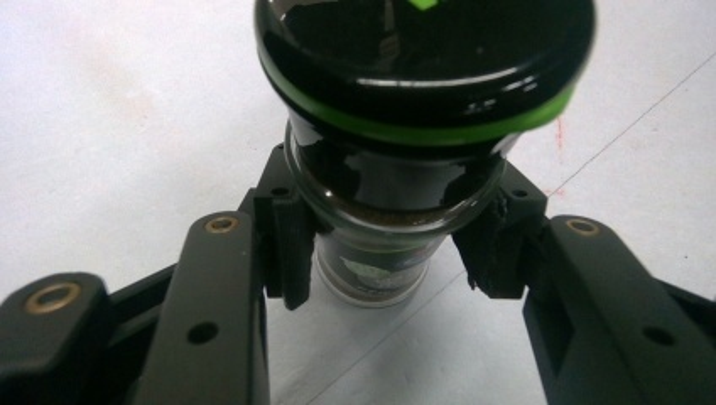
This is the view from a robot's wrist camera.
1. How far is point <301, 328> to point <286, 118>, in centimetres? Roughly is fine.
9 centimeters
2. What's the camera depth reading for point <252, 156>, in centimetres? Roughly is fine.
16 centimeters
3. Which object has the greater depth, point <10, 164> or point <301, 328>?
point <10, 164>
